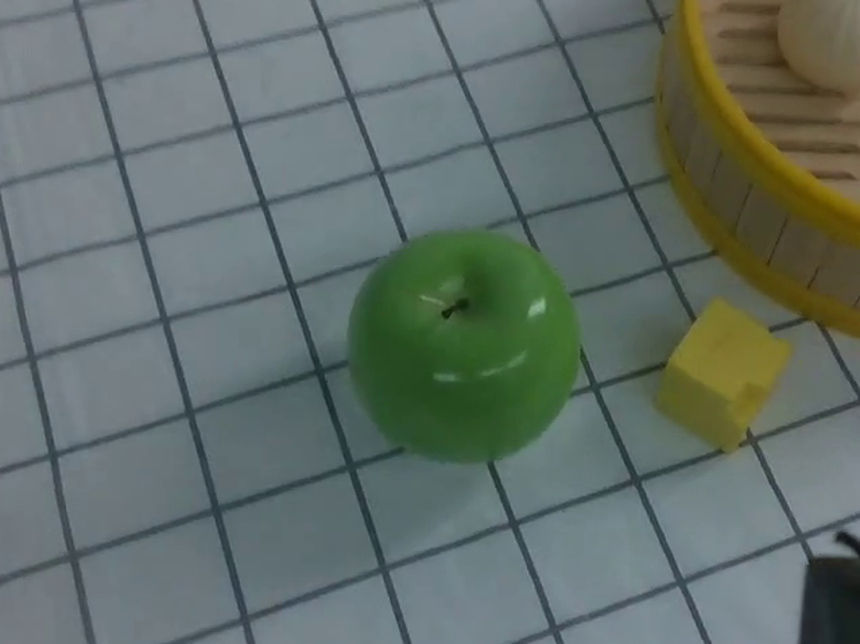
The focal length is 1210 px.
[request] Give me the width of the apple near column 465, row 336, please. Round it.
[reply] ~8cm.
